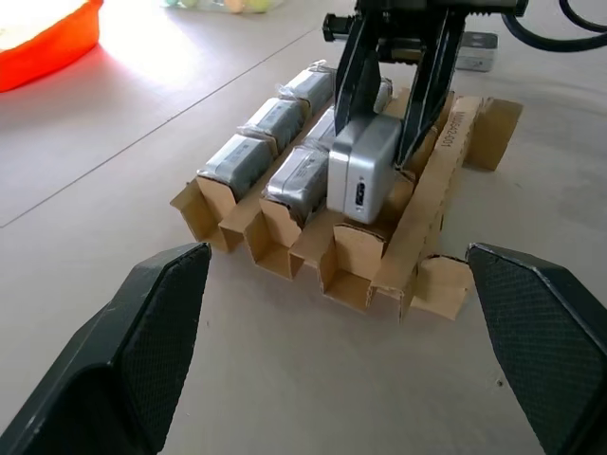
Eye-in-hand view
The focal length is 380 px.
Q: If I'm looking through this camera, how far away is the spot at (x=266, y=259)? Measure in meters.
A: 0.219 metres
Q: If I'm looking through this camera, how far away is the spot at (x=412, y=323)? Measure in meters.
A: 0.188 metres
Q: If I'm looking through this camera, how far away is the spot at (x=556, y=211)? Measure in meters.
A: 0.228 metres
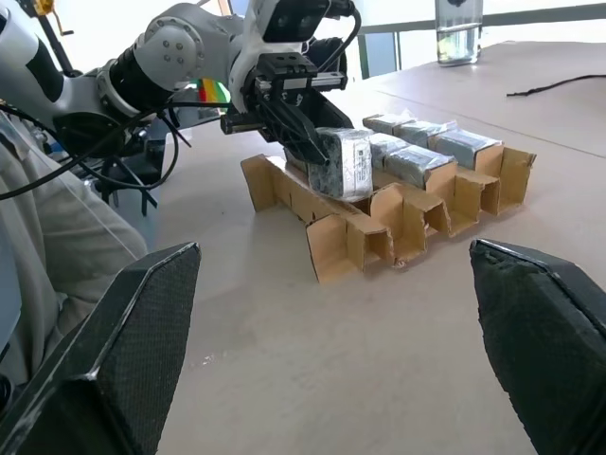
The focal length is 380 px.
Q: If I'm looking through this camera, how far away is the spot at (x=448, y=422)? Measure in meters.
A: 0.151 metres
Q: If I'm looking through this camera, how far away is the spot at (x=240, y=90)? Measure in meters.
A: 0.289 metres
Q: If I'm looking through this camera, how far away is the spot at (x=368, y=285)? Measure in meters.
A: 0.235 metres
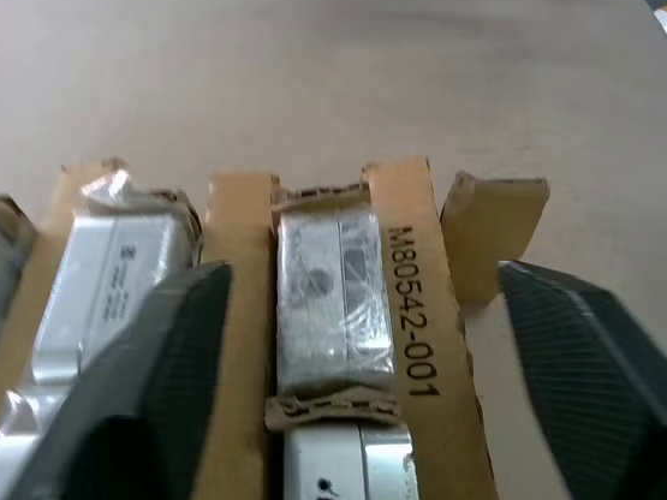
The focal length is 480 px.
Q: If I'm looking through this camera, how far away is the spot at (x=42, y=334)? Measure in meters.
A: 0.094 metres
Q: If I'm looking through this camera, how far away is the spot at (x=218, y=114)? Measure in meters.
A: 0.194 metres
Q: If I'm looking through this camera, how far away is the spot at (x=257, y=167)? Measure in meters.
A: 0.173 metres
